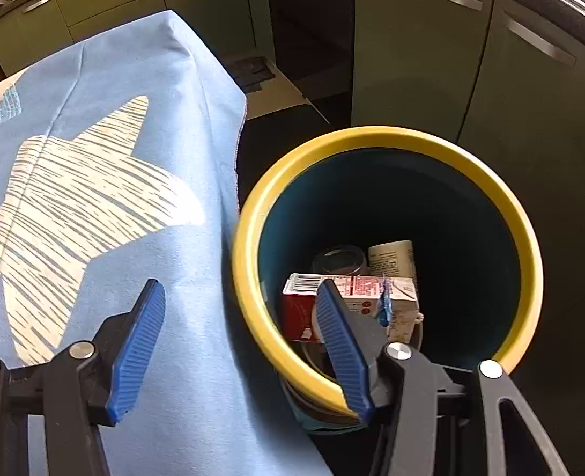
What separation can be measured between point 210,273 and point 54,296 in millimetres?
93

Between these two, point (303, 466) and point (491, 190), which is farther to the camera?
point (491, 190)

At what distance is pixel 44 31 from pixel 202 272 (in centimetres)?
158.7

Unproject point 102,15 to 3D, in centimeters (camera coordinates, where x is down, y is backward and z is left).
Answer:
(-98.5, -103.0, 81.2)

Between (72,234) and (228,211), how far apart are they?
0.13 meters

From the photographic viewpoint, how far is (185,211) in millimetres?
184

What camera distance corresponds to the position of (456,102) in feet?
1.81

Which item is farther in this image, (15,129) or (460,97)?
(460,97)

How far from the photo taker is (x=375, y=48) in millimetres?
704

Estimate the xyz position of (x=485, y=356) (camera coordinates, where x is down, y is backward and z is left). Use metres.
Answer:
(0.086, -0.195, -0.140)

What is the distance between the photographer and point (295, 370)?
0.17 metres

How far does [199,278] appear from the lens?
0.17 meters

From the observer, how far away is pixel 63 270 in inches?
6.20

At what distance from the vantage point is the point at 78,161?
0.21m

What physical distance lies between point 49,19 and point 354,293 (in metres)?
1.61

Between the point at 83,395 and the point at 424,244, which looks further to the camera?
the point at 424,244

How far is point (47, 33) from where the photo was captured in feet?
3.12

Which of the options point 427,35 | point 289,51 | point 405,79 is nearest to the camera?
point 427,35

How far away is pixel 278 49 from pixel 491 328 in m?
1.41

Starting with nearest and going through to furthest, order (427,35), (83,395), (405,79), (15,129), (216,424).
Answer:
1. (83,395)
2. (216,424)
3. (15,129)
4. (427,35)
5. (405,79)

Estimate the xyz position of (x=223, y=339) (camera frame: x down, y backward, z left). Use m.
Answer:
(0.056, -0.171, 0.036)

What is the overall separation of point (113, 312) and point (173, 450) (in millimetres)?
76

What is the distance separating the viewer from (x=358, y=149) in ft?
0.92
